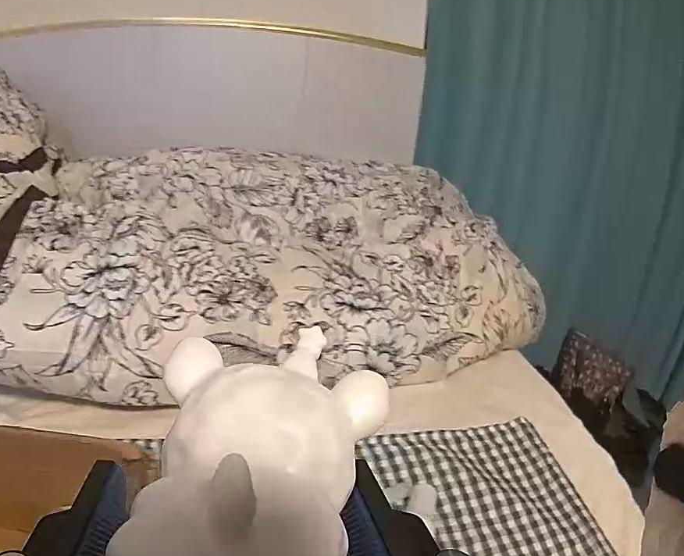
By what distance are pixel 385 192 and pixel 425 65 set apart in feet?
1.96

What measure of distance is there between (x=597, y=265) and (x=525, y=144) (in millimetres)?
641

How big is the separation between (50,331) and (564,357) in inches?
79.12

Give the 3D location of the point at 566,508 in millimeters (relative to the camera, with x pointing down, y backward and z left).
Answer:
(277, -528, -310)

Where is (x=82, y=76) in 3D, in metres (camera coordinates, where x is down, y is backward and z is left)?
(-0.570, -1.073, 0.647)

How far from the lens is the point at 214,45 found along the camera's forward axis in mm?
1139

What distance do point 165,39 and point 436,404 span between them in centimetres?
107.8

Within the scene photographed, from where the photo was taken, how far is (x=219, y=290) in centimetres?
63.3

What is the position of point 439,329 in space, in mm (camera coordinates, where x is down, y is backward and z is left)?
(79, -765, -160)

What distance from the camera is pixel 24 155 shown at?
0.72 metres

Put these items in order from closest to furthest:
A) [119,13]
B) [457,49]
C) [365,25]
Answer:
1. [119,13]
2. [365,25]
3. [457,49]

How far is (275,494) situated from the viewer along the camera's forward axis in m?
0.08

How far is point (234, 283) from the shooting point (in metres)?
0.65

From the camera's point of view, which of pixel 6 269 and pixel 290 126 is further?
pixel 290 126

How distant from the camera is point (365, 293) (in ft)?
2.44

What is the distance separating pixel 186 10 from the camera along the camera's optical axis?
3.561 feet

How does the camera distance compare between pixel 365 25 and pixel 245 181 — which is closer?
pixel 245 181

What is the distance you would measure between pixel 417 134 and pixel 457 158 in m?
0.18

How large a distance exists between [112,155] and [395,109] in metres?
0.79

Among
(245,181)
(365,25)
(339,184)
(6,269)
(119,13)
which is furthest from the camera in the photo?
(365,25)

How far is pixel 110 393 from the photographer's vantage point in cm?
55.1

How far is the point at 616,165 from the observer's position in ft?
5.30

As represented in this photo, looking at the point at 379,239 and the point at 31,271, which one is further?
the point at 379,239
